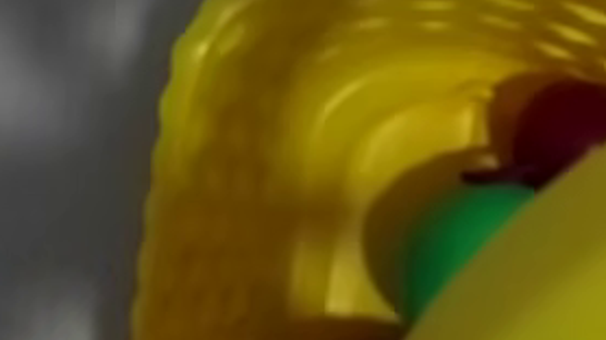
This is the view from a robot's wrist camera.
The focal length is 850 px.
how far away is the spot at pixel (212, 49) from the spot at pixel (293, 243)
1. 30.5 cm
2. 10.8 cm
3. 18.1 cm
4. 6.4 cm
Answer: 2.
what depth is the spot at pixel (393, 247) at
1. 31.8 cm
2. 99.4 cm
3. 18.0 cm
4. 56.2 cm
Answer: 1.
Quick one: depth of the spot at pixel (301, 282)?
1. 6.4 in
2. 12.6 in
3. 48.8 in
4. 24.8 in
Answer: 2.
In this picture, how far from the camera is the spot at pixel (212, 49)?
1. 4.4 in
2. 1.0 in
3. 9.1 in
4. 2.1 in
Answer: 3.
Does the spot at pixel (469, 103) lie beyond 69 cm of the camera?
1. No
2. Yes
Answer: 1.
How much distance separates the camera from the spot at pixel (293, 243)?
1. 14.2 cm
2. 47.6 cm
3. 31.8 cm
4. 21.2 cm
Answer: 3.
